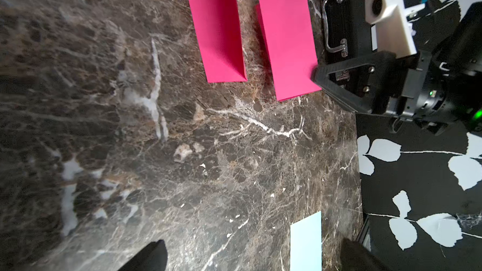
Say left or right: where is the blue paper at (305,230) relative to the gripper in the picture?
Right
In the photo, does the blue paper at (305,230) lie right or left of the pink paper at (213,4)?
Right
The pink paper at (213,4) stays put while the blue paper at (305,230) is moved to it. Is that move closer to the camera or farther from the camera?
Closer
On screen, relative to the pink paper at (213,4), is the blue paper at (305,230) up or down?
Down
